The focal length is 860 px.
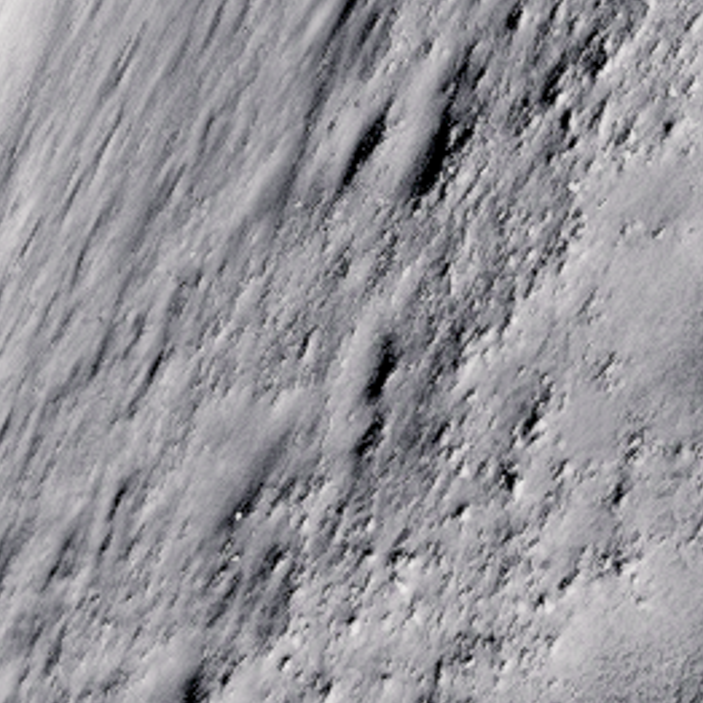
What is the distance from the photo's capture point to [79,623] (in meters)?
7.88

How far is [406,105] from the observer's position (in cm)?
609

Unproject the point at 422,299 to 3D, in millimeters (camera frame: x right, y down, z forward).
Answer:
(415, -260, 4947)

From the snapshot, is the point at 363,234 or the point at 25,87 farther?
the point at 25,87

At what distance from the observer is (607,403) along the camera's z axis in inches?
132

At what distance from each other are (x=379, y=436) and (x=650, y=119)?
2.07 meters

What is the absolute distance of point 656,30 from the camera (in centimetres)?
409

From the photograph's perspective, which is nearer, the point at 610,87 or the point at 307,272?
the point at 610,87

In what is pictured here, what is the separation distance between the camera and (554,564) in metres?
3.23

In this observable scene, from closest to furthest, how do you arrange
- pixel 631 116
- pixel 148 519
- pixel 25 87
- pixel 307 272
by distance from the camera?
pixel 631 116
pixel 307 272
pixel 148 519
pixel 25 87

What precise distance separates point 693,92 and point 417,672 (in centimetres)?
275

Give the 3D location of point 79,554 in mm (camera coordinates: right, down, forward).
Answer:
(-2569, 2002, 8598)

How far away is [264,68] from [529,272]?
5653 mm

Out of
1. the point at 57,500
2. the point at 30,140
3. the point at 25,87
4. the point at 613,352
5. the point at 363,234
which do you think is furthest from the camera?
the point at 25,87

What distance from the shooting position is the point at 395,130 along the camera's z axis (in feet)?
20.0

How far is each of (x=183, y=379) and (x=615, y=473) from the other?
528 centimetres

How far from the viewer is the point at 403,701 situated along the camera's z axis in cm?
367

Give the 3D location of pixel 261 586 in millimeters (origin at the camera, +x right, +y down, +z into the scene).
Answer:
(-547, 1452, 5258)

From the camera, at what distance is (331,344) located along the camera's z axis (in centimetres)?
571

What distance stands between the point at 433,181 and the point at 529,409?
205cm

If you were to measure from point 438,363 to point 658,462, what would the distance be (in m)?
1.71

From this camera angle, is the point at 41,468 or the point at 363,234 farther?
the point at 41,468

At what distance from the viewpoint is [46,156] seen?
1947 centimetres
